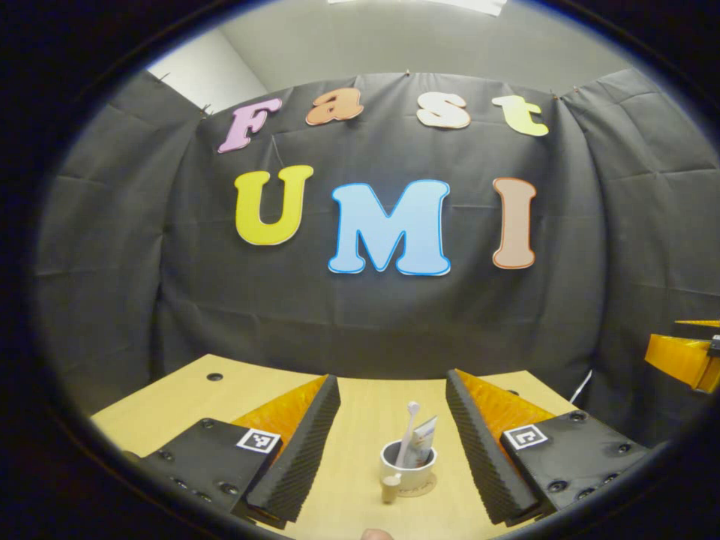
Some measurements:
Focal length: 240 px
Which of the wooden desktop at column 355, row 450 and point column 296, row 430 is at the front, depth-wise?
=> point column 296, row 430
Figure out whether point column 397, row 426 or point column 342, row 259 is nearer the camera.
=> point column 397, row 426
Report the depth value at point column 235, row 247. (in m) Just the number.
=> 0.637
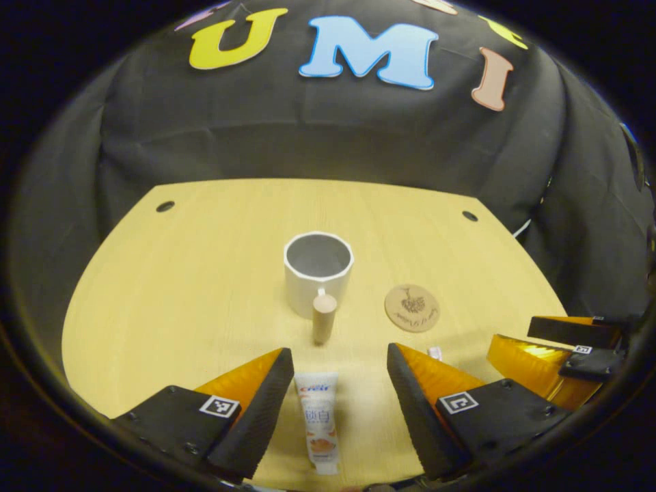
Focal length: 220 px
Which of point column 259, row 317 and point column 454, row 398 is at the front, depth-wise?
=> point column 454, row 398
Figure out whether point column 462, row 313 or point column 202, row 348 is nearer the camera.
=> point column 202, row 348
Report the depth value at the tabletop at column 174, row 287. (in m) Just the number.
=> 0.248
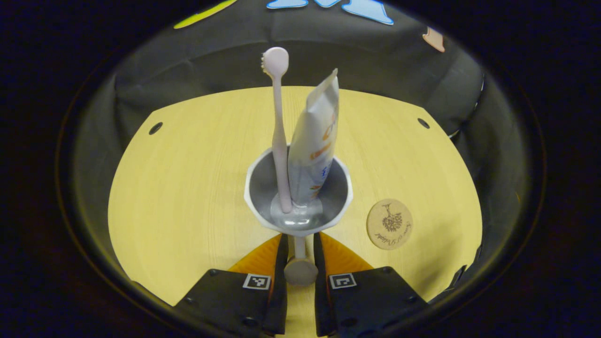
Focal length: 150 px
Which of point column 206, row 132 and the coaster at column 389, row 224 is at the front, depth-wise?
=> coaster at column 389, row 224
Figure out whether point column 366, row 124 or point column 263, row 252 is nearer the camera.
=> point column 263, row 252
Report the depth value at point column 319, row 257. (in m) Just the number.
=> 0.097
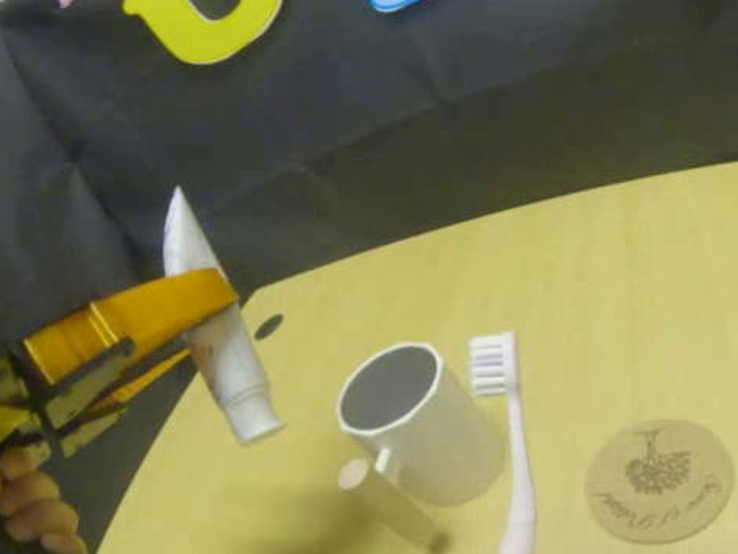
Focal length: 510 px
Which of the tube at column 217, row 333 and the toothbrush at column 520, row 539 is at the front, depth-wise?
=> toothbrush
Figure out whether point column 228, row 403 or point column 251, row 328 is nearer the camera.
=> point column 228, row 403
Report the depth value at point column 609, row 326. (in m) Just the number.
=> 0.380
